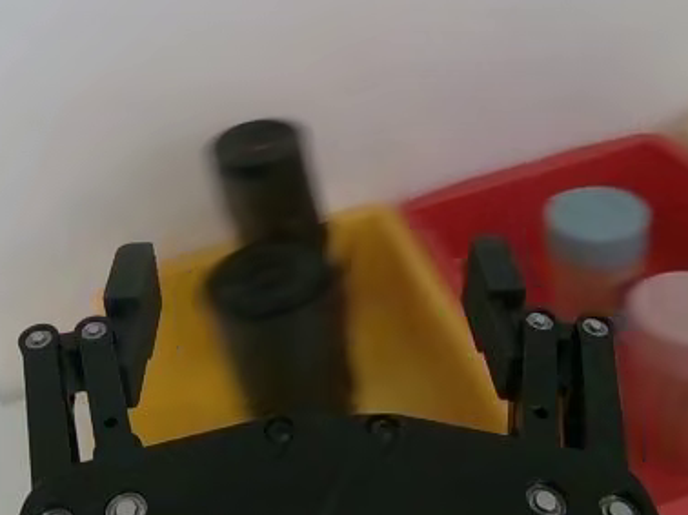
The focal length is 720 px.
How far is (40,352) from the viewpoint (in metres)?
0.147

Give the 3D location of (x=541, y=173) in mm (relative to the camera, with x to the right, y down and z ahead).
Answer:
(125, -54, 461)

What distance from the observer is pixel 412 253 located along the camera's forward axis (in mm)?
413

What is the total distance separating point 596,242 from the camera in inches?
14.76

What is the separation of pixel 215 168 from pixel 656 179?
0.301 m

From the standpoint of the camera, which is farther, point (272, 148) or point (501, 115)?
point (501, 115)

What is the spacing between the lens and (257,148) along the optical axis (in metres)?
0.332

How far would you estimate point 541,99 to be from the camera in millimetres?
473

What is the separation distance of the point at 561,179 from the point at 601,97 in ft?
0.230

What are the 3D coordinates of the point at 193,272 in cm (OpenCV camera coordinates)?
(-9.2, 0.9, 43.7)

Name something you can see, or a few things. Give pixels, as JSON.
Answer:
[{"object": "garbage bag", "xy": [284, 333]}]

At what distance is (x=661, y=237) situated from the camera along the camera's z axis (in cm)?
47.6

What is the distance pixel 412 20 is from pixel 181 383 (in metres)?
0.257

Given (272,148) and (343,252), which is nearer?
(272,148)

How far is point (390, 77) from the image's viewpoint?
43.7cm

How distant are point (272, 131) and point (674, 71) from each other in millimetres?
309

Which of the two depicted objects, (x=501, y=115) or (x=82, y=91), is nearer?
(x=82, y=91)

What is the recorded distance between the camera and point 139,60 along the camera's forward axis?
0.390 metres
